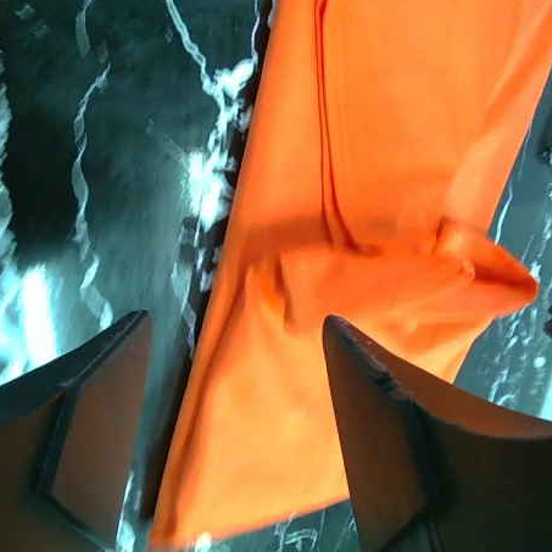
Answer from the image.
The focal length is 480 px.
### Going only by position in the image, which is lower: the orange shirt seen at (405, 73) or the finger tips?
the finger tips

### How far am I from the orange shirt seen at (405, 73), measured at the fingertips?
157mm

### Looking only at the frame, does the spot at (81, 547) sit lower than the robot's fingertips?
yes

